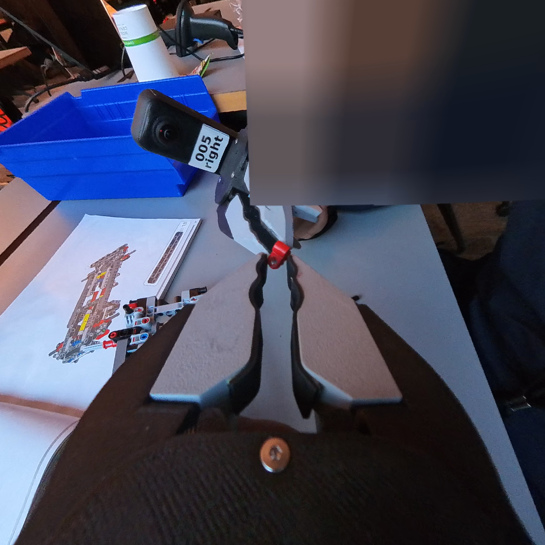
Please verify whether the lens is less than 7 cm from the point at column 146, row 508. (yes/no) Yes
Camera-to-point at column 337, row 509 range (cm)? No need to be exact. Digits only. 4
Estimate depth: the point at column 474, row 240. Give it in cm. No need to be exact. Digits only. 110
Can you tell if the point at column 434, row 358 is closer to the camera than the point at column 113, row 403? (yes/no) No
